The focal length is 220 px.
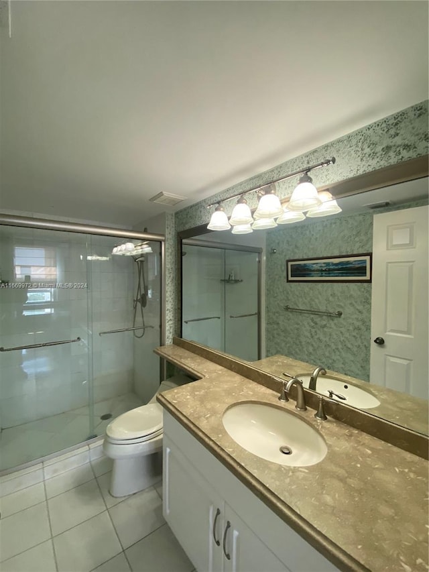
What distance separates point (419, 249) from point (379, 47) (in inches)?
27.4

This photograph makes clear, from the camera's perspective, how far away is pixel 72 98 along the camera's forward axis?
880 millimetres

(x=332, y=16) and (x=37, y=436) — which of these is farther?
(x=37, y=436)

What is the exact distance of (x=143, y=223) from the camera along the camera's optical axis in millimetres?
2797

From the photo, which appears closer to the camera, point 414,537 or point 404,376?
point 414,537

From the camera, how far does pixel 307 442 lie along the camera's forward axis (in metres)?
1.01

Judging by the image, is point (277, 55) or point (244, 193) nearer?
point (277, 55)

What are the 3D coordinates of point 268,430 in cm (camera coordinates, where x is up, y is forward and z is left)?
(-74, 114, -28)

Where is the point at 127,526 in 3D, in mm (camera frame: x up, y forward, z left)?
(-1482, 1371, 540)

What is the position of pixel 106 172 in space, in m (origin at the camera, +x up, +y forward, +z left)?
(0.77, 1.50, 0.73)

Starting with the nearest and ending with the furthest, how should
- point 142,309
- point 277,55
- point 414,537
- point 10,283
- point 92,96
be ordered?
point 414,537 < point 277,55 < point 92,96 < point 10,283 < point 142,309

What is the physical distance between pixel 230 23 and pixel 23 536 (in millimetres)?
2597

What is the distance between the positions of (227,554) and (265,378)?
75cm

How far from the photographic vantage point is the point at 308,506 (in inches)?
24.8

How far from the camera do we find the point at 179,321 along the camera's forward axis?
235cm

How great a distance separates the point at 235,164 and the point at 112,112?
0.72 m

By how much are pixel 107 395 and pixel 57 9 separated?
10.0 ft

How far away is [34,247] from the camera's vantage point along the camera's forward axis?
2211 millimetres

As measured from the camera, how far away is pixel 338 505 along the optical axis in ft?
2.09

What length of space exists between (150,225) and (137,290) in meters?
0.82

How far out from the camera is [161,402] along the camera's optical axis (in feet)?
4.05

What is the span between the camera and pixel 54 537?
131 cm

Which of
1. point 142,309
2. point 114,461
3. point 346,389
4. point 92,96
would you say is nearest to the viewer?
point 92,96
